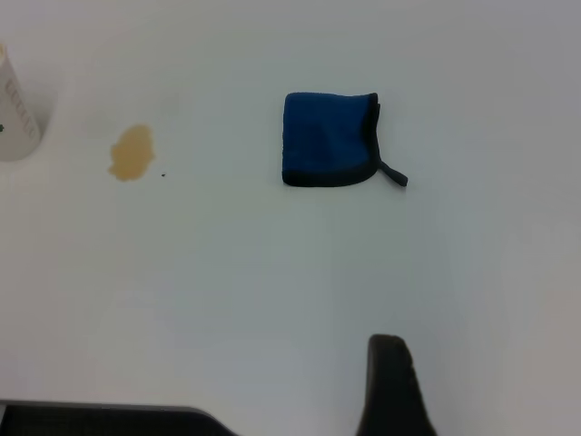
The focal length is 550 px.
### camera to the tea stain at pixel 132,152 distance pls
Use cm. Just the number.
61.8

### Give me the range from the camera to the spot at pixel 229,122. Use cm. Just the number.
63.5

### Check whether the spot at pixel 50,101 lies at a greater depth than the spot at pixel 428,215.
yes

